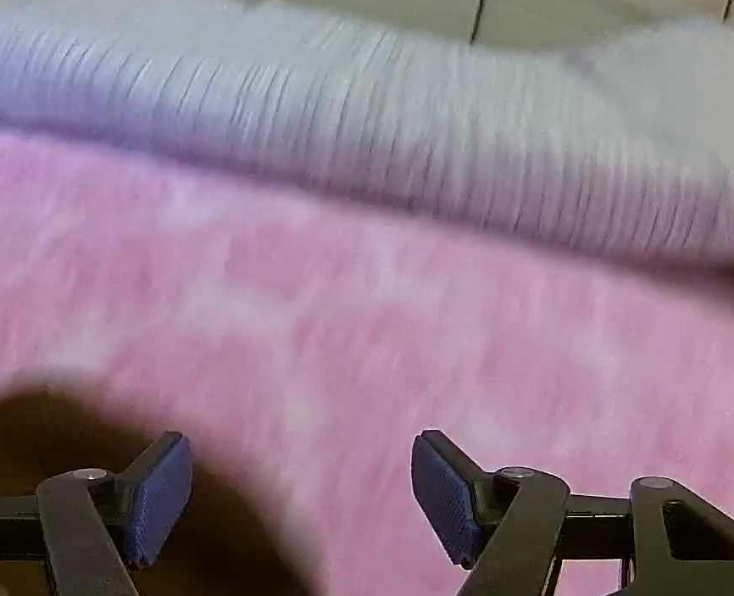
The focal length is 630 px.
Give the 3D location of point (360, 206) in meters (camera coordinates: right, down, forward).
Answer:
(-0.005, -0.080, 0.553)

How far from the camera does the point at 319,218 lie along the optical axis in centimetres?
53.3

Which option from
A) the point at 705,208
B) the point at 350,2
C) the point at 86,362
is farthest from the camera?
the point at 350,2

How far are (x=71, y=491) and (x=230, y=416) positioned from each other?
24.4 cm

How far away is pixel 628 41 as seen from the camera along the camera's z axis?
0.990 metres

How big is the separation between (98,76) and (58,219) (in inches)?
6.99

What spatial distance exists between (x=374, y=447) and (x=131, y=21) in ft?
1.911

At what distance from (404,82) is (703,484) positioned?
17.32 inches

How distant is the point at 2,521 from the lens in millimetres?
74

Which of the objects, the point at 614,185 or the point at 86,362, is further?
the point at 614,185

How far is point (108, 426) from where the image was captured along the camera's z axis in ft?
0.969

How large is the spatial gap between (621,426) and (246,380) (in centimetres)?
23.8

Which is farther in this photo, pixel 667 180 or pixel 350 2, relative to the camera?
pixel 350 2

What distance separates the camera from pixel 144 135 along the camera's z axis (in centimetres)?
54.3

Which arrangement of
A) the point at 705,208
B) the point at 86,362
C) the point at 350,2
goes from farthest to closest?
the point at 350,2
the point at 705,208
the point at 86,362

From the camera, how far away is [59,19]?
1.992ft

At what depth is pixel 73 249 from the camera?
0.419 meters

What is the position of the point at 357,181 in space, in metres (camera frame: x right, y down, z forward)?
(-0.008, -0.100, 0.536)

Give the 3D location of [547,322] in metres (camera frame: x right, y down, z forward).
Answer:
(0.138, 0.019, 0.467)

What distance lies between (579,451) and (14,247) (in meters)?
0.404

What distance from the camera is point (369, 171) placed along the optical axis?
532mm

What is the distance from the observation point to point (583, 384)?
16.18 inches

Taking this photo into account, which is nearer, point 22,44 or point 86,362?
point 86,362
